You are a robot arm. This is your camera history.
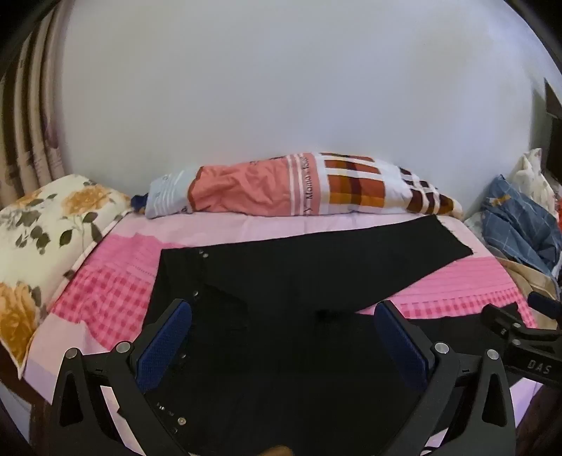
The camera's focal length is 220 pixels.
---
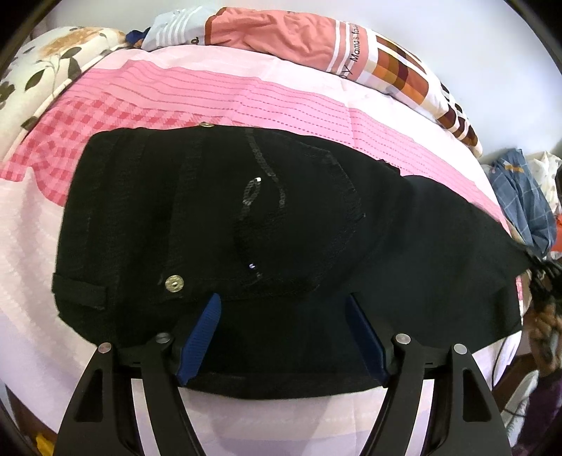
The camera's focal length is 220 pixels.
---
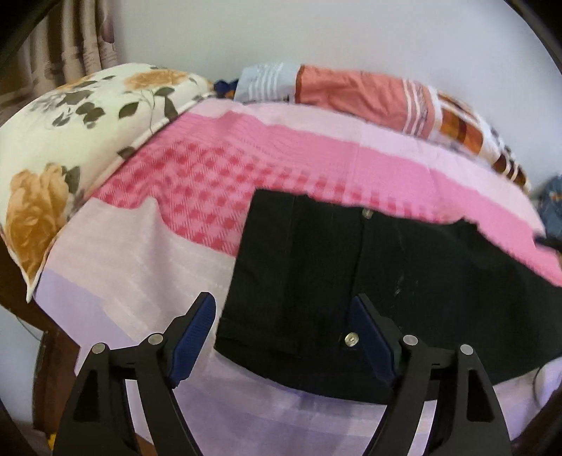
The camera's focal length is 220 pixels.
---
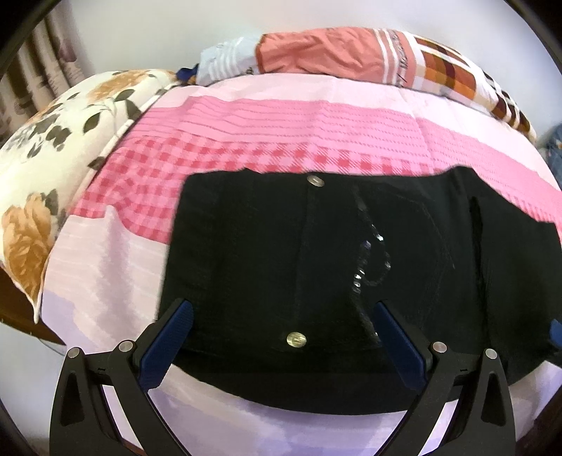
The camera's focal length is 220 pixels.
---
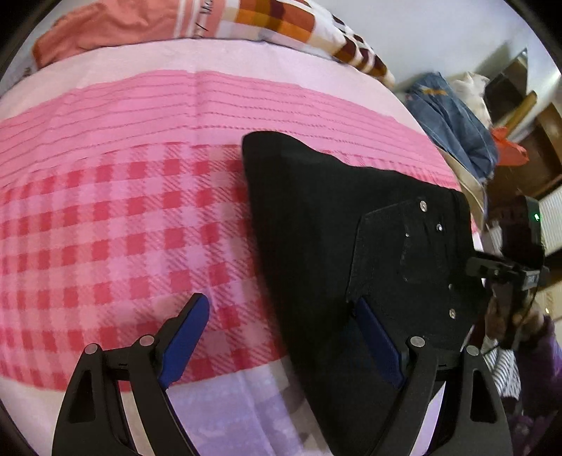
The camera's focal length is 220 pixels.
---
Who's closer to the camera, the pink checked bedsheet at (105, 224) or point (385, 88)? The pink checked bedsheet at (105, 224).
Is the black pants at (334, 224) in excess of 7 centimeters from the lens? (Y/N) Y.
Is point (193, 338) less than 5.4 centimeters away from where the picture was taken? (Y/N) N.
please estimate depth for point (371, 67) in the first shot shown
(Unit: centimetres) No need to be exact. About 46 centimeters.
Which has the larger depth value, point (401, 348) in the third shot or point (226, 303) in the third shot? Point (226, 303) in the third shot.
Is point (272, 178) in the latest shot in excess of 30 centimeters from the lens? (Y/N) N.
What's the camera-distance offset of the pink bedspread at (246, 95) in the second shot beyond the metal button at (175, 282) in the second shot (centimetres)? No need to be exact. About 14 centimeters.
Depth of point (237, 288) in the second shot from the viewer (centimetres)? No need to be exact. About 13 centimeters.
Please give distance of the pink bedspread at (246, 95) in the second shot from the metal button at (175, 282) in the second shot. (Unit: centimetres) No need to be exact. About 26 centimeters.
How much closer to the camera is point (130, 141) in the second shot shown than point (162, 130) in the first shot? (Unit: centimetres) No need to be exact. 45 centimeters.
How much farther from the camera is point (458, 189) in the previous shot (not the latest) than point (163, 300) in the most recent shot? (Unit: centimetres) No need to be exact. 7 centimeters.
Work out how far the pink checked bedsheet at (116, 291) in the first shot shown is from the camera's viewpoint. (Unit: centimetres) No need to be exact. About 32 centimeters.
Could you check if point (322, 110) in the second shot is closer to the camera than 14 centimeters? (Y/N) N.
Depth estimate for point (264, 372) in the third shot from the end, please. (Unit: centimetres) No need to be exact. About 13 centimeters.
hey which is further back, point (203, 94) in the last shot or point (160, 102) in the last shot Point (203, 94) in the last shot.
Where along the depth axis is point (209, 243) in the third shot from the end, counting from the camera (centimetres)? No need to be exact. About 22 centimeters.
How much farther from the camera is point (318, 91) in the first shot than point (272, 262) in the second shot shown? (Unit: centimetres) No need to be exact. 39 centimeters.
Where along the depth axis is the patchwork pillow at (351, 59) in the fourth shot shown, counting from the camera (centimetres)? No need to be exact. About 33 centimeters.
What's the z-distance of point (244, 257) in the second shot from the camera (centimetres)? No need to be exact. About 13 centimeters.
